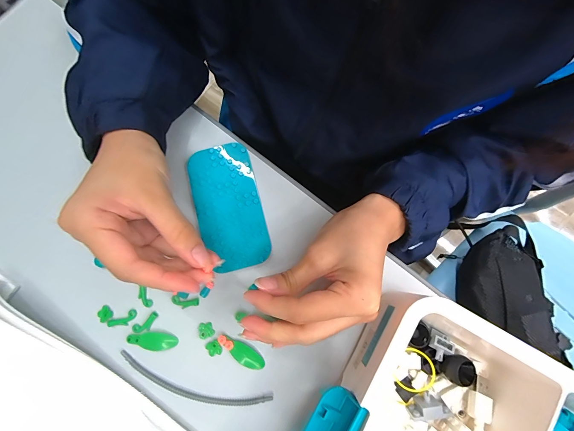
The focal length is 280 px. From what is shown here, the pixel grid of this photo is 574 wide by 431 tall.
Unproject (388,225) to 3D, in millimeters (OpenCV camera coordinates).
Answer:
(81, 8, 225)

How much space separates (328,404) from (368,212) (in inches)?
5.53

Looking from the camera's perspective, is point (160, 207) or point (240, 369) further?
point (240, 369)

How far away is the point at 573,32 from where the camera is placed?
157mm

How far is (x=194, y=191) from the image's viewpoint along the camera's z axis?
280 mm

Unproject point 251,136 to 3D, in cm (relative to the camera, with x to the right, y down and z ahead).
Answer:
(-4.4, -9.8, 34.9)

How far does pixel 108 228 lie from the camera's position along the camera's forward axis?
0.171 meters

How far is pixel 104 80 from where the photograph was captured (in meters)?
0.223

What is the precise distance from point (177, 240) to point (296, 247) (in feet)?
0.389

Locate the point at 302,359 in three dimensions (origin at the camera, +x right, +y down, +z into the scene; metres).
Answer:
(0.014, 0.130, 0.253)

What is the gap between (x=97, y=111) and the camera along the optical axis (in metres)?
0.211

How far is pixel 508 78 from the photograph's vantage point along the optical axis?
0.605ft

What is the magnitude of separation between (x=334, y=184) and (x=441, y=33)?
169mm

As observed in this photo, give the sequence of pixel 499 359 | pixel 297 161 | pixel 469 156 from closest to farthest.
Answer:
pixel 499 359 < pixel 469 156 < pixel 297 161

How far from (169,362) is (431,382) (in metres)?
0.228

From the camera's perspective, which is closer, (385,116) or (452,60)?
(452,60)

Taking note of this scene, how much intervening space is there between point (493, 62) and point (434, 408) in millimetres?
257

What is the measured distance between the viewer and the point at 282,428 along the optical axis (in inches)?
9.51

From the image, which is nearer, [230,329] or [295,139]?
[230,329]

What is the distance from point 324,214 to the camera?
27.8cm

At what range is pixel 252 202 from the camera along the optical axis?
0.909 ft

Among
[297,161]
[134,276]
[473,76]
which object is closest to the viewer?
[134,276]

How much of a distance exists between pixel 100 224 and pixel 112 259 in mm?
22
